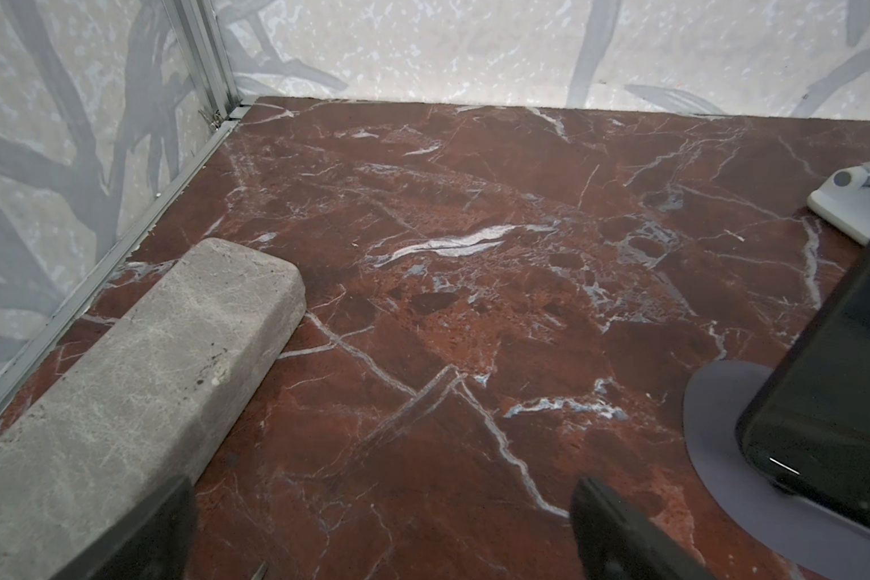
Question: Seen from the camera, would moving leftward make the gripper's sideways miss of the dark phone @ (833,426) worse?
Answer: yes

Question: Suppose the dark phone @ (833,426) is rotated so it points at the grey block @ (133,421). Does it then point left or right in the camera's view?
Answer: left

